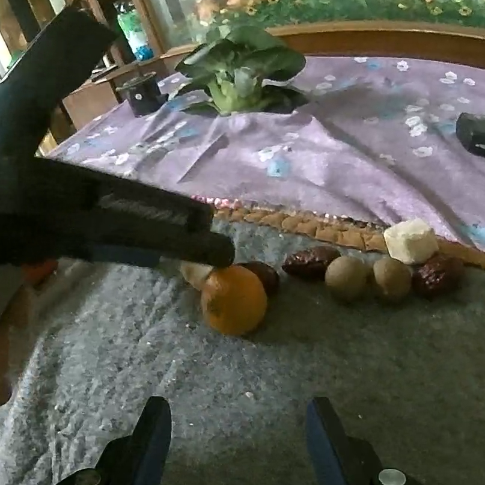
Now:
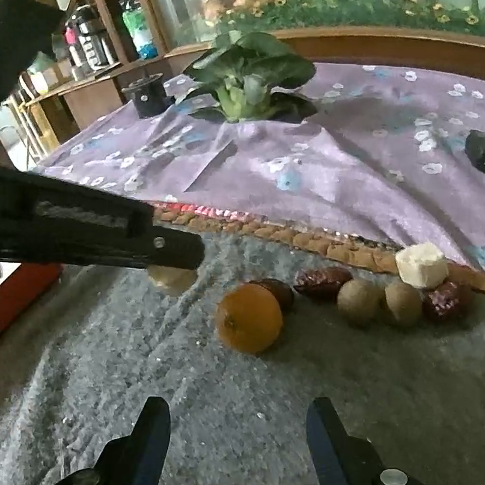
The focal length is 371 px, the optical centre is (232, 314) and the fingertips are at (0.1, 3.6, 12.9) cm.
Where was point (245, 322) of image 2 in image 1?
[230, 304]
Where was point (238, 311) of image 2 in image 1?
[222, 293]
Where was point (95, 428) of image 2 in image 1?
[86, 414]
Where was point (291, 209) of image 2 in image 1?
[281, 194]
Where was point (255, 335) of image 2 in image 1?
[241, 317]
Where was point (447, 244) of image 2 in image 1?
[437, 222]
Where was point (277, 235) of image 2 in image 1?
[266, 220]
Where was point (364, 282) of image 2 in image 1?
[352, 260]
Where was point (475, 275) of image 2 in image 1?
[466, 250]
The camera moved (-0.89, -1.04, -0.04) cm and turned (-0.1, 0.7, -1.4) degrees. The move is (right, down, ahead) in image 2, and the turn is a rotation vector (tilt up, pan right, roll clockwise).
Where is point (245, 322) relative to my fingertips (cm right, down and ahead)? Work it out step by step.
Same point in image 1: (230, 304)
Lens distortion: small
Corrected for the turn = (230, 304) rotated by (0.1, -0.7, 1.4) degrees = (226, 303)
Disparity in x = 226 - 245 = -19 px
Pixels from centre = 226 - 232 = -6 px
Depth = (focal length * move right - pixels from centre * move ahead) / disparity = (371 * (-0.89) - (-6) * (-0.04)) / (-19) = (-330.19 - 0.24) / (-19) = -330.43 / (-19) = 17.4 cm
Right of the camera = (x - centre x) * depth / focal length = (245 - 232) * 17.4 / 371 = 0.6 cm
Down from the camera = (y - centre y) * depth / focal length = (322 - 314) * 17.4 / 371 = 0.4 cm
From the fingertips = (right, down, depth) - fingertips = (0.6, 0.4, 17.4) - (0.1, 3.6, 12.9) = (0.5, -3.2, 4.5) cm
If I closed now, would that point be between the fingertips? no
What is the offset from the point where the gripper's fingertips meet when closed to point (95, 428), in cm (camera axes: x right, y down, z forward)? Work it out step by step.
Same point in image 1: (86, 414)
Lens distortion: too large to triangulate
Depth: about 18.4 cm
Right of the camera: about -7.4 cm
Down from the camera: about 6.2 cm
From the fingertips = (right, down, depth) - fingertips = (-7.4, 6.2, 18.4) - (0.1, 3.6, 12.9) = (-7.5, 2.6, 5.5) cm
If I closed now, would that point be between the fingertips? no
